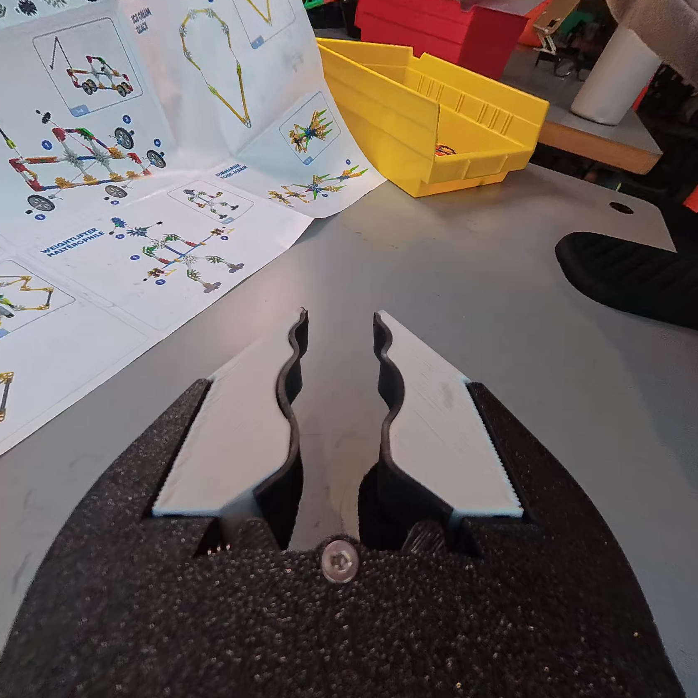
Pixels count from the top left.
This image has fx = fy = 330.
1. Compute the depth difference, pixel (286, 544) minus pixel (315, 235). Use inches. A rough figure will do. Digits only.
-7
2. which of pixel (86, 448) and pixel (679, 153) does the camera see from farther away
pixel (679, 153)
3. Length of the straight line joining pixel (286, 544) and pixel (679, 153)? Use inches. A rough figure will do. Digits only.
85
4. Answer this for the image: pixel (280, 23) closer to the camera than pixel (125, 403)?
no
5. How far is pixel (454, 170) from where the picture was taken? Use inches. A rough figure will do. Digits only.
16
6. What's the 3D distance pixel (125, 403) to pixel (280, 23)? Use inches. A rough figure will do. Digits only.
17
